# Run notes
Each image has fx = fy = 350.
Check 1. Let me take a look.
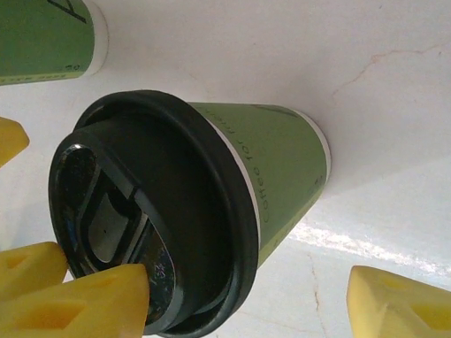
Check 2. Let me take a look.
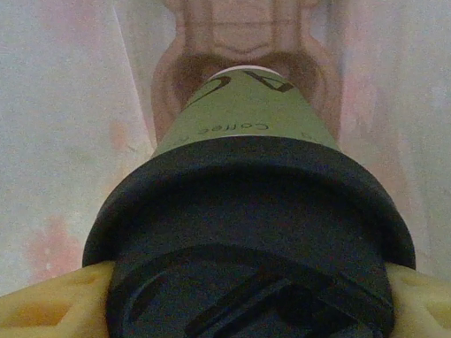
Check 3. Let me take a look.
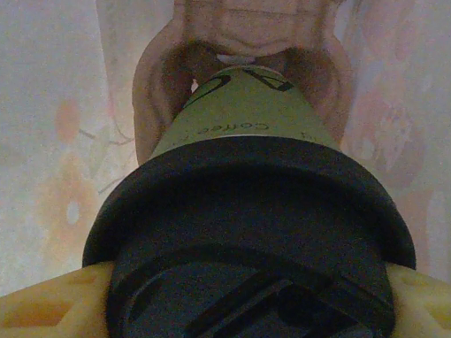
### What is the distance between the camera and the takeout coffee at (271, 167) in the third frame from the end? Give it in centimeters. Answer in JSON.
{"estimate_cm": 12.3}

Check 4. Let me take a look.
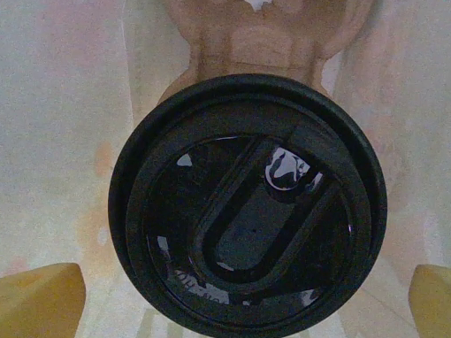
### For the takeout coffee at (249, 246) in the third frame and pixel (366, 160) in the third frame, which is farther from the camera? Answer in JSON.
{"estimate": "pixel (366, 160) in the third frame"}

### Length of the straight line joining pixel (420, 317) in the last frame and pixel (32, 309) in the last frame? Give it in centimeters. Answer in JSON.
{"estimate_cm": 9.4}

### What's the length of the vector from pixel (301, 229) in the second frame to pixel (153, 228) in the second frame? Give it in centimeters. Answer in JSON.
{"estimate_cm": 3.0}

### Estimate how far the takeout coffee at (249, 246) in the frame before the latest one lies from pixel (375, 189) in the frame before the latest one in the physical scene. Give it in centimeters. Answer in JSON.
{"estimate_cm": 3.5}

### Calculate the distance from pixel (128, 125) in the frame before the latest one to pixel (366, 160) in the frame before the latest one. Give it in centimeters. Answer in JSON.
{"estimate_cm": 16.0}

